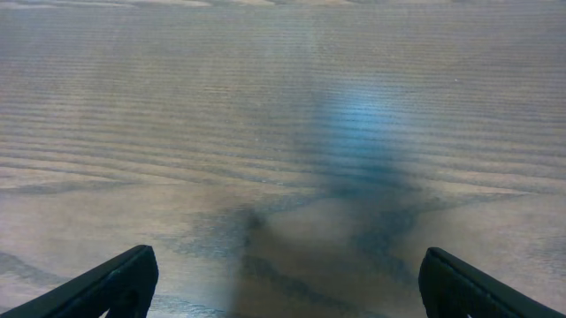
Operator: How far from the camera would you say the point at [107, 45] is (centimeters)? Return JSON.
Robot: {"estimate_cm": 25.7}
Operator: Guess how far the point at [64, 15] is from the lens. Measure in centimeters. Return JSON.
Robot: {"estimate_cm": 28.1}
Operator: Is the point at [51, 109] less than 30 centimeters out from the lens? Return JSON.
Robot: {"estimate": true}
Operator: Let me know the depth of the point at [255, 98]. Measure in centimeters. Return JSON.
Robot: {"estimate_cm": 22.0}
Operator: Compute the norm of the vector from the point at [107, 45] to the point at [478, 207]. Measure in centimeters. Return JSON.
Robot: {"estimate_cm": 32.0}
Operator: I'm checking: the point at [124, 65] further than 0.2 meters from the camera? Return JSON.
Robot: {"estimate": true}
